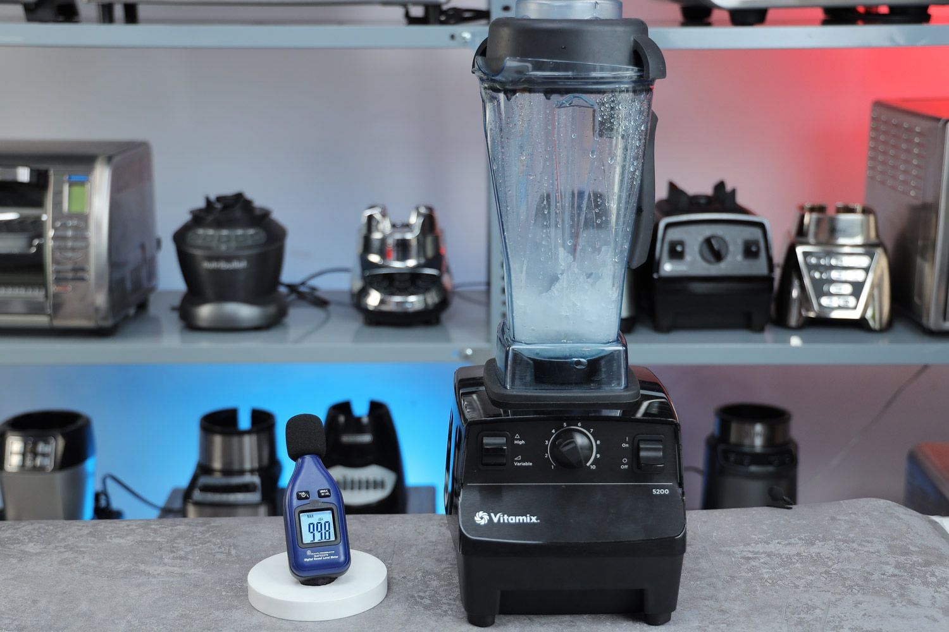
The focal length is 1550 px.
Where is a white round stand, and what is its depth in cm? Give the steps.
Location: (317, 598)
Endpoints: (247, 592), (387, 586)
Size in the image = √((387 - 247)² + (592 - 586)²) = 140 px
Physical size ≈ 11.7 cm
Distance = focal length × physical size / size in the image = 1550 × 11.7 / 140 = 129.5 cm
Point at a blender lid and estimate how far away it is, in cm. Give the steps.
Location: (570, 49)
Endpoints: (477, 49), (662, 51)
Size in the image = √((662 - 477)² + (51 - 49)²) = 185 px
Physical size ≈ 14.9 cm
Distance = focal length × physical size / size in the image = 1550 × 14.9 / 185 = 124.8 cm
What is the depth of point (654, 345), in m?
1.889
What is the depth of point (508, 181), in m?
1.400
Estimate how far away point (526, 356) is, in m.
1.309
